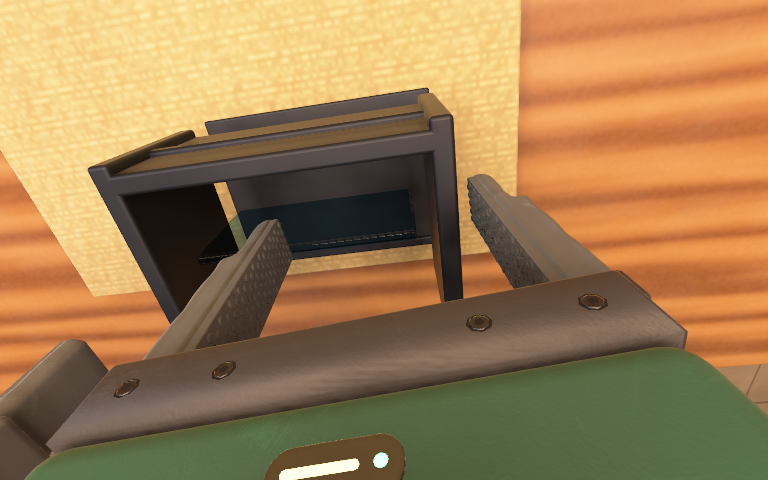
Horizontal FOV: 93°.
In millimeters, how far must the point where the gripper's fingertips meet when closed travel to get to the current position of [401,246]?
115

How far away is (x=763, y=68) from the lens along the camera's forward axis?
244 mm

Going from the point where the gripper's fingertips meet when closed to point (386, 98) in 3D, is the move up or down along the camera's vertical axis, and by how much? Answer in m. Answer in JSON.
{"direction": "up", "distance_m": 0.086}

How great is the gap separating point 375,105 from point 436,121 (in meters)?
0.116

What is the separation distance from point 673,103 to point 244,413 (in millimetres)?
324

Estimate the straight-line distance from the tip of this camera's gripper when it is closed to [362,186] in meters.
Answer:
0.097

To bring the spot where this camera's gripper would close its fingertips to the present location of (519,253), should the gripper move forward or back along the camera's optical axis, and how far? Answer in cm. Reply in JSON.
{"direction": "back", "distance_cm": 7.4}

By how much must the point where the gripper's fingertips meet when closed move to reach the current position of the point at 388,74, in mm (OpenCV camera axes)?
(7, -99, 56)

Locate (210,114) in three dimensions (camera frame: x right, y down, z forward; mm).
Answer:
(-122, -88, 255)

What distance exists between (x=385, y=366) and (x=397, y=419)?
1.2 cm

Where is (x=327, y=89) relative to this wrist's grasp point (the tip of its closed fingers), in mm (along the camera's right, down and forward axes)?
(-34, -91, 61)

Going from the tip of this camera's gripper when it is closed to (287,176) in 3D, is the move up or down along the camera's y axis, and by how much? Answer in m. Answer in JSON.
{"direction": "up", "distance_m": 0.038}

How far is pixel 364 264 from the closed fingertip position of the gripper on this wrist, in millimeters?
130

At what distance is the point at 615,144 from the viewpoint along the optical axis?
0.885 feet

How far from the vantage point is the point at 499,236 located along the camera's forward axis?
0.443 feet

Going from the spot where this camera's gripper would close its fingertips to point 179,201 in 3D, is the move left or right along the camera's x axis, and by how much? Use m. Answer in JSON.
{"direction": "left", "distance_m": 0.111}

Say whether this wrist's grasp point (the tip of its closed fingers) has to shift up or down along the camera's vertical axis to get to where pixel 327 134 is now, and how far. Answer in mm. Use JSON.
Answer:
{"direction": "up", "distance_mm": 39}

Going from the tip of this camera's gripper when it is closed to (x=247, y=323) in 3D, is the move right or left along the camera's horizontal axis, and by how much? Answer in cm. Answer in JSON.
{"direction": "left", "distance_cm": 4.5}

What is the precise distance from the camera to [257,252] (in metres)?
0.152

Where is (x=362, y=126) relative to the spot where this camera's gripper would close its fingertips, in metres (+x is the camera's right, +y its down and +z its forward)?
(-0.006, -0.045, -0.009)
